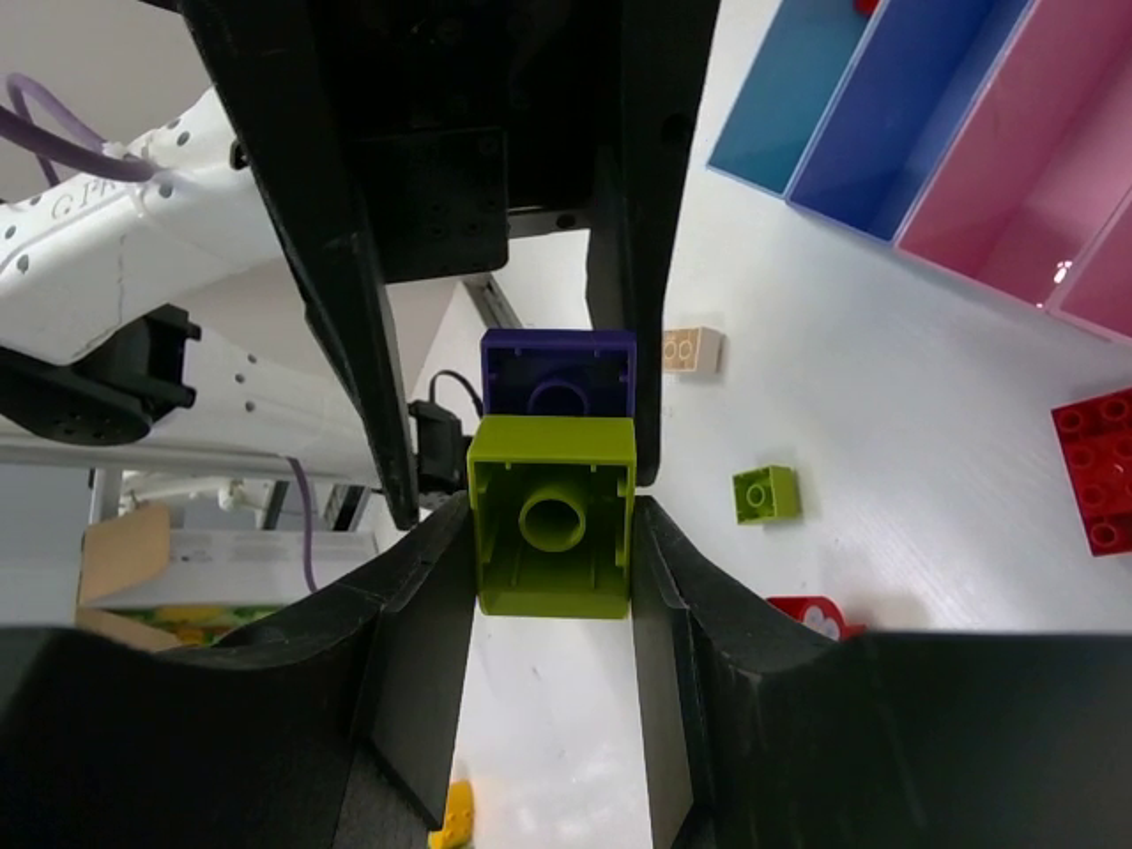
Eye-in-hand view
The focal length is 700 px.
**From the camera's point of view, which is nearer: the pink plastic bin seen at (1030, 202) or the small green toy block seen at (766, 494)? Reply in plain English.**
The pink plastic bin, by the look of it.

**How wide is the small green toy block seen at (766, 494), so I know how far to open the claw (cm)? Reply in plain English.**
Something like 3.7cm.

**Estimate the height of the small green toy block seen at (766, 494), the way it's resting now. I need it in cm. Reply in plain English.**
I'd say 2.1cm.

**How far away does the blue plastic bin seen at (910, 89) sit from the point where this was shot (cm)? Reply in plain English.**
Roughly 35.9cm from the viewpoint.

